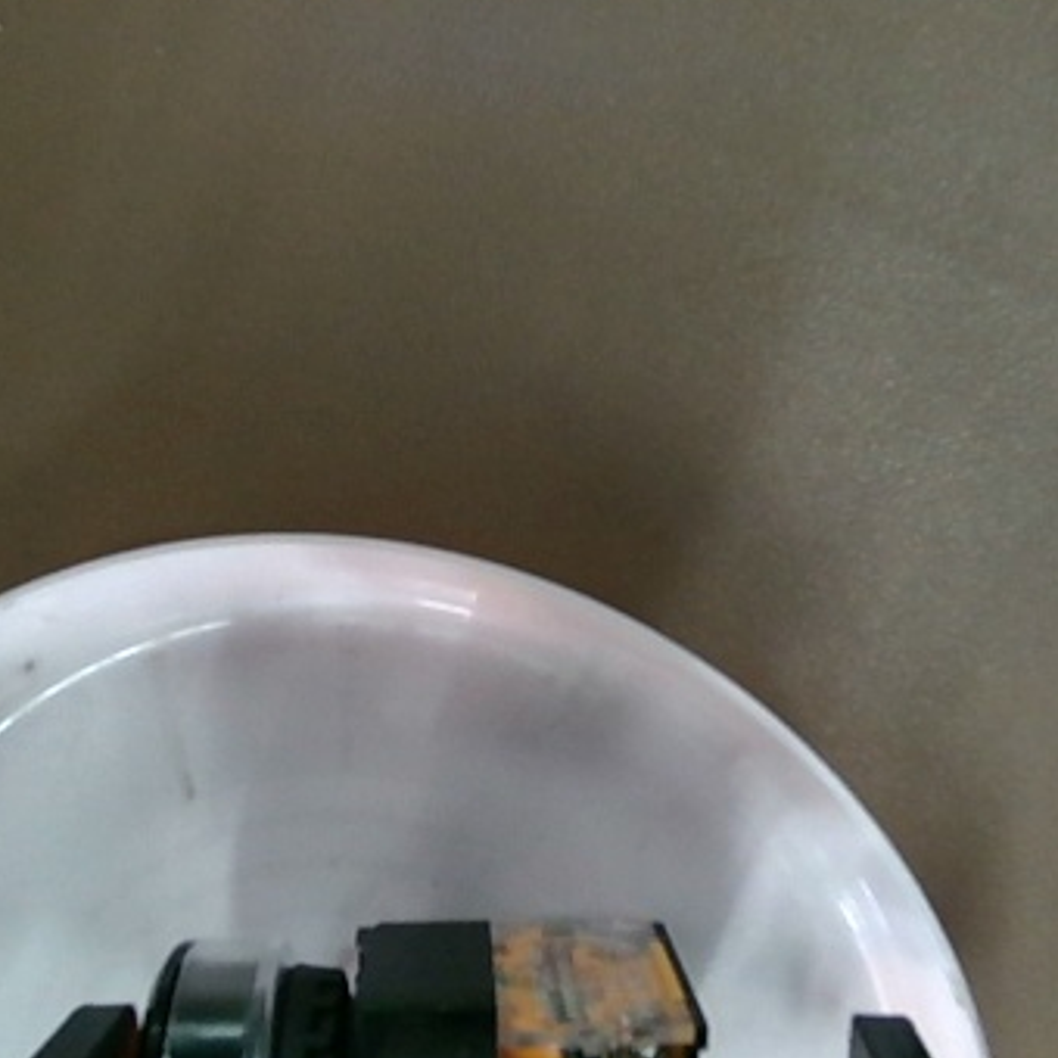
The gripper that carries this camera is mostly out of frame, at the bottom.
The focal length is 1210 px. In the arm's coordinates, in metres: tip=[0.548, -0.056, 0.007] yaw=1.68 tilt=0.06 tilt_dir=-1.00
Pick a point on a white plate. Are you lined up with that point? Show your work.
White plate: pixel (290, 742)
Where the gripper would land: (507, 1044)
Error right in the image ~ -0.030 m
Error up in the image ~ 0.039 m
Image right, in the arm's axes = (cos(yaw), sin(yaw)) = (cos(1.68), sin(1.68)) = (-0.109, 0.994)
Image up, in the arm's axes = (-sin(yaw), cos(yaw)) = (-0.994, -0.109)
Move = error right * image right + error up * image up = -0.030 * (-0.109, 0.994) + 0.039 * (-0.994, -0.109) = (-0.035, -0.034) m
Goal = tip + move = (0.548, -0.056) + (-0.035, -0.034) = (0.513, -0.090) m
Distance to move = sqrt((-0.035)**2 + (-0.034)**2) = 0.049 m
Lined up (within 0.02 m)? 0.049 >= 0.02, so no
